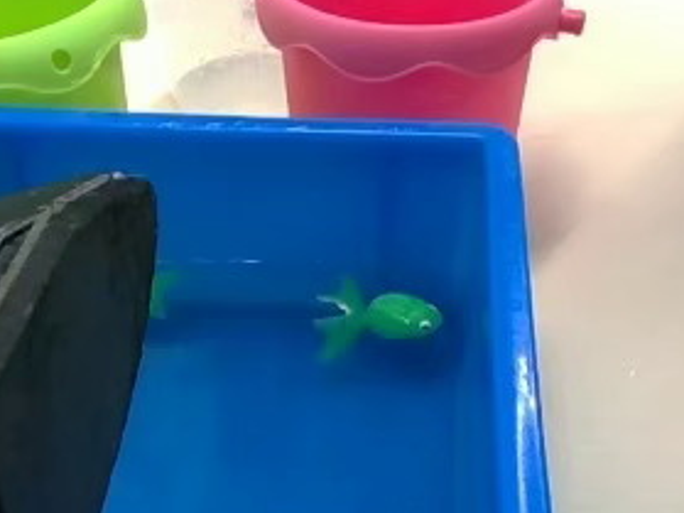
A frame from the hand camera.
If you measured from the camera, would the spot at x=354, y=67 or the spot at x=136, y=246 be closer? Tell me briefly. The spot at x=136, y=246 is nearer the lens.
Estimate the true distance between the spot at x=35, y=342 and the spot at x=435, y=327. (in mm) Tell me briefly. Close to 255mm.
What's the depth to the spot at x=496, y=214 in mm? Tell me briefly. The depth is 264mm.
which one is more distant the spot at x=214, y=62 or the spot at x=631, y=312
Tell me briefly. The spot at x=214, y=62, by depth.
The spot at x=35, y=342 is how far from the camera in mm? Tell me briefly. 67mm.
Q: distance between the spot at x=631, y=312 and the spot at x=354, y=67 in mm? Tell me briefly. I'd say 132mm.
